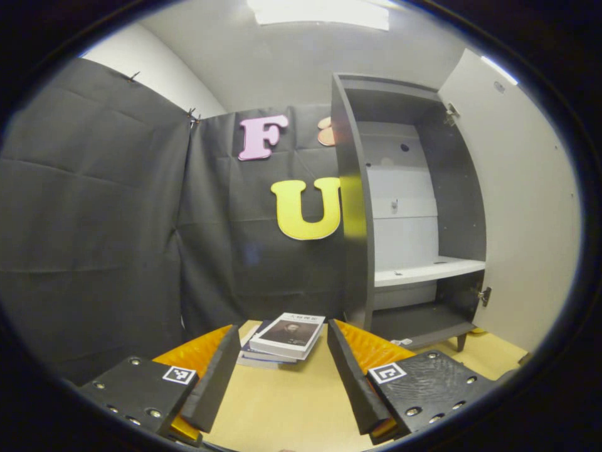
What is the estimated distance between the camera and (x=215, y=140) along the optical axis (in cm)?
105.5

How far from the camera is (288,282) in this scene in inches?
37.15

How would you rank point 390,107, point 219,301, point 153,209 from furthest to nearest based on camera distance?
point 219,301
point 153,209
point 390,107

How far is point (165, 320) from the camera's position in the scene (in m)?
0.71

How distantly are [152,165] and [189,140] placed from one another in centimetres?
40.2

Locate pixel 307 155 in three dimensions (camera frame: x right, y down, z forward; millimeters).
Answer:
(42, -434, 1025)

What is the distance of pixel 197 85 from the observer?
151.3cm

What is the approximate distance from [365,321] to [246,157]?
1038mm

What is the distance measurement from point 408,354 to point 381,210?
27.55 inches

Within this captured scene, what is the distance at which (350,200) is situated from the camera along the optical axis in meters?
0.58

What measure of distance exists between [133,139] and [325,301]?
131.9cm

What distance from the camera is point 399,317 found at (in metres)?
0.57

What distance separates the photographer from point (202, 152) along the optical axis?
1.04m

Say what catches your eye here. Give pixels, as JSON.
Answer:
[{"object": "wooden table", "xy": [283, 402]}, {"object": "grey cabinet", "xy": [352, 207]}]

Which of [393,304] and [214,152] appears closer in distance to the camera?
[393,304]

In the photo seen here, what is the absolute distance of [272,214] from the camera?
3.230 ft

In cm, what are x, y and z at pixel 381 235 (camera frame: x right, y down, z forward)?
(30.5, 4.1, 71.3)

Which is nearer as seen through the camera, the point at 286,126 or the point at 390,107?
the point at 390,107
